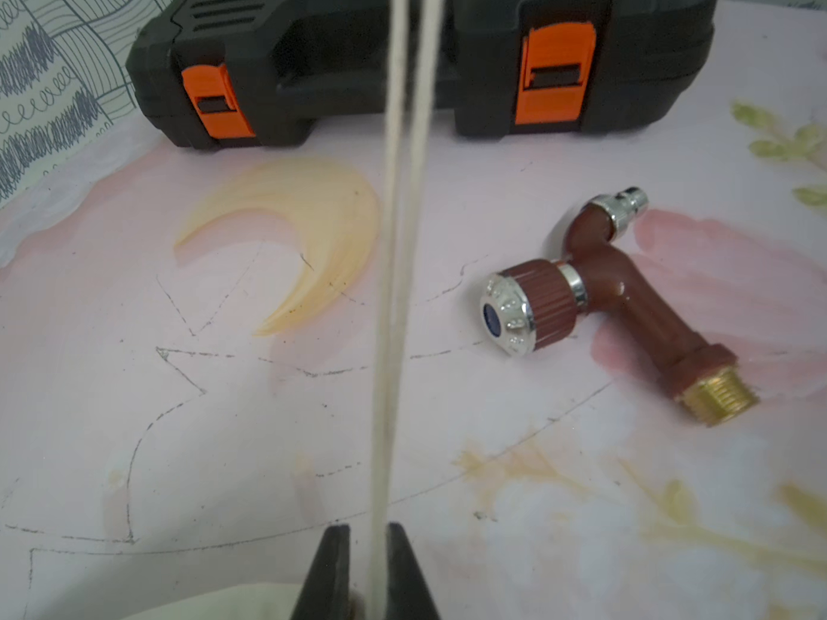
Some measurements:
### Given the gripper's current pointing direction, how far ahead of the fingertips is the brown hose nozzle (mm)?
93 millimetres

### The brown hose nozzle: left or right of the hand?
Right

### How far vertically does the brown hose nozzle sit from the gripper's forward line, in the gripper's own frame (mm)?
Up 19 millimetres

